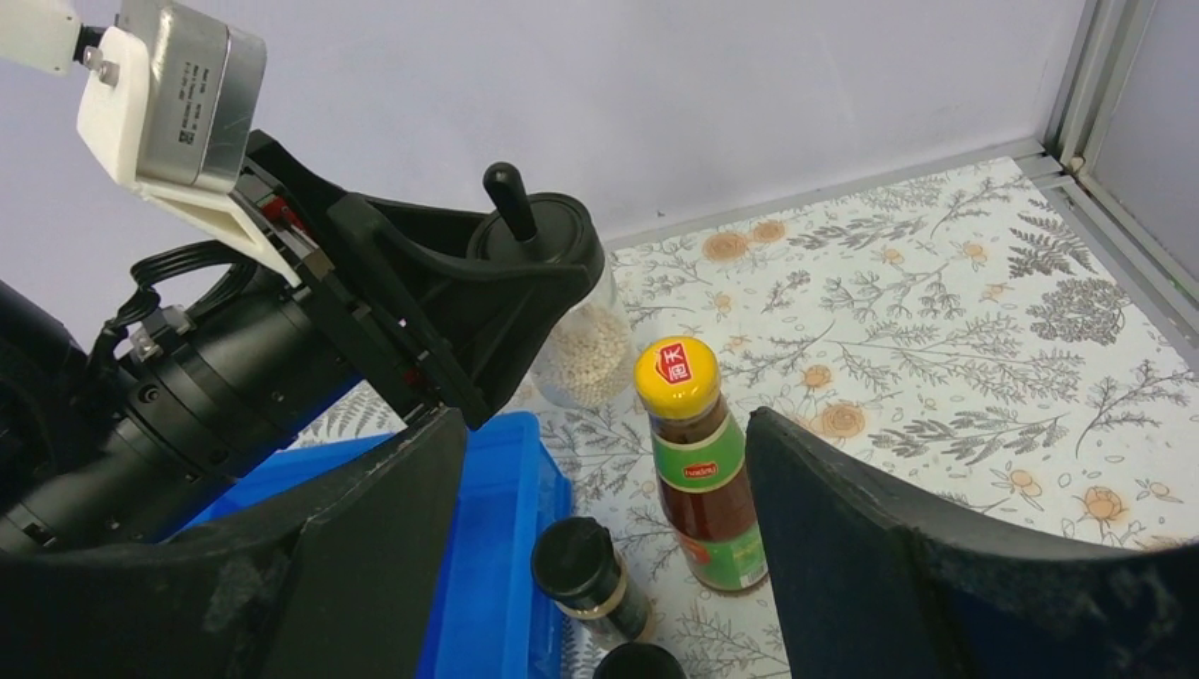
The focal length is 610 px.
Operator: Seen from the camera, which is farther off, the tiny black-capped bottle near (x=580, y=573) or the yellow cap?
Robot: The tiny black-capped bottle is the farther one.
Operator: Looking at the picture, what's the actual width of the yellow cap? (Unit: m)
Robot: 0.032 meters wide.
